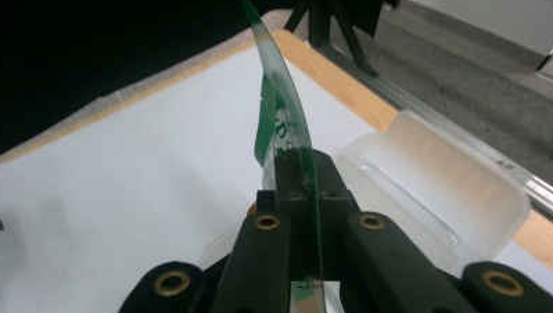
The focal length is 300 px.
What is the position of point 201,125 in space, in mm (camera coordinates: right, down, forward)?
(-102, -43, 410)

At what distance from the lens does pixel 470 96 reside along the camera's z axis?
127.4 centimetres

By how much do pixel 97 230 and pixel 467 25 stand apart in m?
1.747

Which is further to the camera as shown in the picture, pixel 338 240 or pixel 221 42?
pixel 221 42

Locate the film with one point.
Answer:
(306, 177)

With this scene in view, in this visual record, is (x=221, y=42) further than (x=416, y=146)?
Yes

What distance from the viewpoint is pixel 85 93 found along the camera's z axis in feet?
3.731

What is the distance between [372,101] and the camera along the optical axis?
16.92 inches

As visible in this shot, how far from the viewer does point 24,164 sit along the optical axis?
1.294ft

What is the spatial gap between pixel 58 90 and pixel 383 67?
1349 mm

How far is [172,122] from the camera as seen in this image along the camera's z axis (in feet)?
1.365

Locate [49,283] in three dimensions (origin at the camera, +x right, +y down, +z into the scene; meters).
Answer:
(-0.231, 0.129, 0.302)

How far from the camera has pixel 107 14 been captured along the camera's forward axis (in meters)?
0.989

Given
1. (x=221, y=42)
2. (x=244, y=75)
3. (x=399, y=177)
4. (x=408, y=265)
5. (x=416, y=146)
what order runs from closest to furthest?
(x=408, y=265)
(x=416, y=146)
(x=399, y=177)
(x=244, y=75)
(x=221, y=42)

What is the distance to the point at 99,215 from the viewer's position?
342 millimetres

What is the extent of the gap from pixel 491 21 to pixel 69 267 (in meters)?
1.758

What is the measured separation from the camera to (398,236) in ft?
0.215

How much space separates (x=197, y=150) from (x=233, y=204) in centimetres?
9.4
